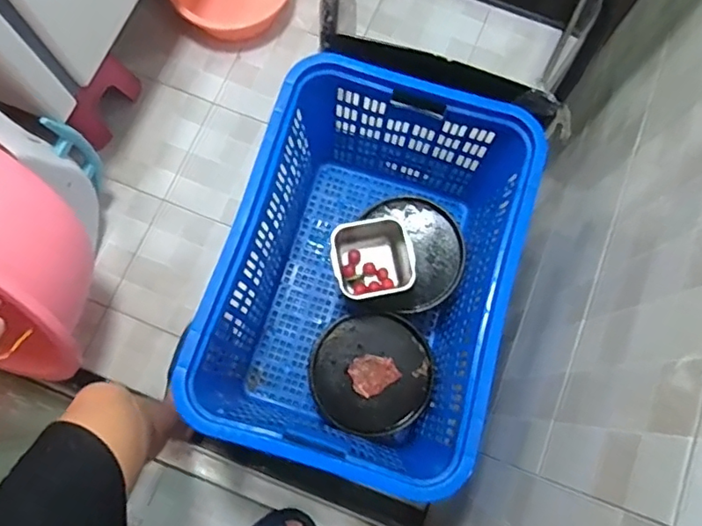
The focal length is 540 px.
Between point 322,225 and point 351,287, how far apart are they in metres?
0.224

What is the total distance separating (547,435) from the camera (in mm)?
741

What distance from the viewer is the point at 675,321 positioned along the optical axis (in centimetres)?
55.2

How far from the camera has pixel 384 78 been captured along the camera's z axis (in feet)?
3.135

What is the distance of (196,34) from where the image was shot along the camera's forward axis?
4.672 feet

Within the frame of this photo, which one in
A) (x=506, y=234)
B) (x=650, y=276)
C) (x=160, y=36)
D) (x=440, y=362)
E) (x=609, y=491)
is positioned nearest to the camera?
(x=609, y=491)

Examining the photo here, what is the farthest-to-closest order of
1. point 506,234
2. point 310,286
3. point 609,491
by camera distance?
point 310,286, point 506,234, point 609,491

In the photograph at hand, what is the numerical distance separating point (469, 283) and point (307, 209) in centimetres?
40.8

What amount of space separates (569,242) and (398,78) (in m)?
0.425

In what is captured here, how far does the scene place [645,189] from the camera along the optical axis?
760mm

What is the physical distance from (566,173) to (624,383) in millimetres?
685

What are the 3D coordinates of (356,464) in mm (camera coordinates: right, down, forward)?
(8, 297, 800)

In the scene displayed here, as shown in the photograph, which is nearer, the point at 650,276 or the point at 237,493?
the point at 650,276

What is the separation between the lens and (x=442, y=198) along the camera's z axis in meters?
1.229

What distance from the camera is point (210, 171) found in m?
1.333

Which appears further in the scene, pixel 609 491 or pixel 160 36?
pixel 160 36

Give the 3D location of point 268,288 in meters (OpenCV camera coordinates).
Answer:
(-0.173, 0.053, 1.145)

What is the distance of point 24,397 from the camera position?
1.061 m

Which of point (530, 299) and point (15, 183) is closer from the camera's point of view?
point (15, 183)

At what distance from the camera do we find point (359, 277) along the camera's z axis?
41.69 inches

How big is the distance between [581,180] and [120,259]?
1.062 m

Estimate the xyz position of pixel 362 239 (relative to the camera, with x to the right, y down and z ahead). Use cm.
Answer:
(2.3, -4.6, 106.5)

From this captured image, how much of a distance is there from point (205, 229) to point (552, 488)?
0.966 metres
